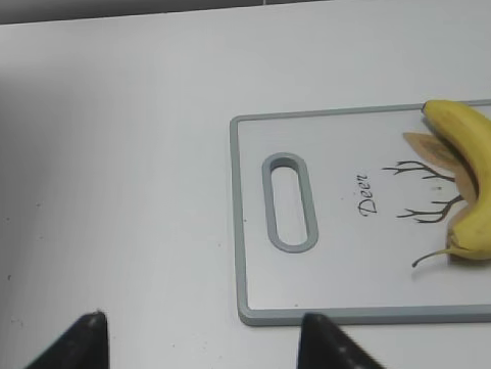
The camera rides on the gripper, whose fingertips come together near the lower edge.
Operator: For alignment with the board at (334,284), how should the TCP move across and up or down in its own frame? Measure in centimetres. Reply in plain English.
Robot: The alignment correction needed for the board at (334,284) in the gripper's own frame is 10 centimetres right and 10 centimetres down.
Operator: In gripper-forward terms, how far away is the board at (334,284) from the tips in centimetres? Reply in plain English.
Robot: Along the tool axis, the board at (334,284) sits beyond the tool tip by 23 centimetres.
